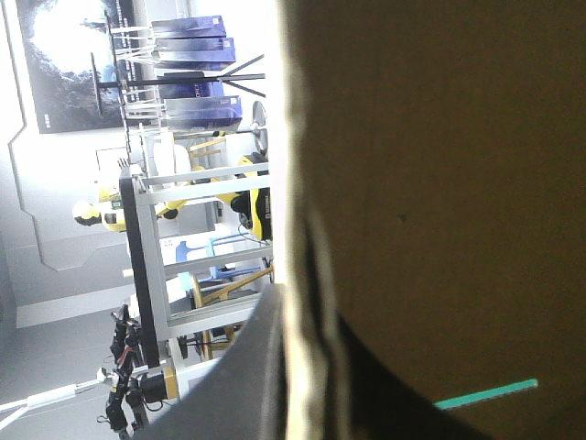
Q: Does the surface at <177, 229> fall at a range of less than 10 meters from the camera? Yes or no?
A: yes
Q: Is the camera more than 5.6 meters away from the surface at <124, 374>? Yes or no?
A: no
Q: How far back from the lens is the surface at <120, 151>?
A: 4.89 meters
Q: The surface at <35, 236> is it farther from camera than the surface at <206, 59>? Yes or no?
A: yes
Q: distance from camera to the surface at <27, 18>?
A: 4.13 meters
